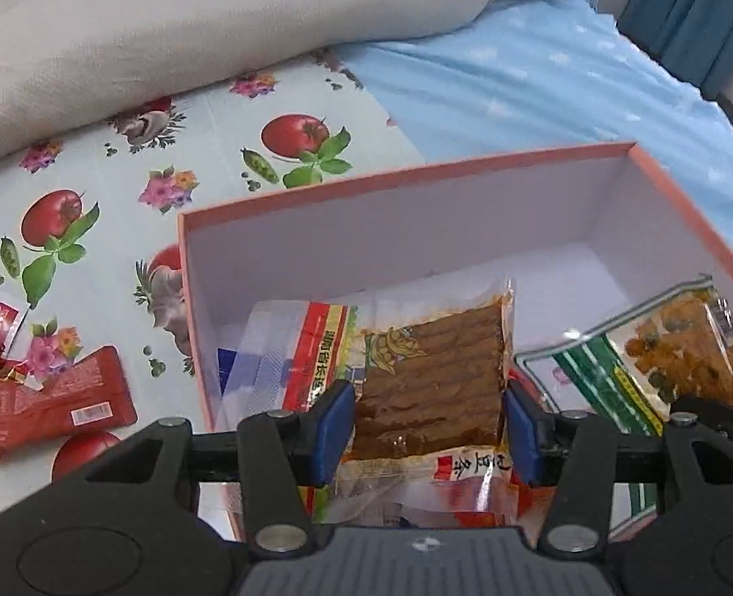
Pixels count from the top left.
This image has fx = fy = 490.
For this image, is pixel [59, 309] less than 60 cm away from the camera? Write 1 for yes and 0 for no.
1

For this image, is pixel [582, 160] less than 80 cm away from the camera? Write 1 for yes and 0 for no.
1

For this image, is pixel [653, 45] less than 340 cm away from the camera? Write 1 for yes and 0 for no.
1

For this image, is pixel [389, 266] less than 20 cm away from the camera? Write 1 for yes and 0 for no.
0

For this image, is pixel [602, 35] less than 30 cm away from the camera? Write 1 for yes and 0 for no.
0

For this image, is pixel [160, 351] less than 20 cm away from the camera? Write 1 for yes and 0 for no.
0

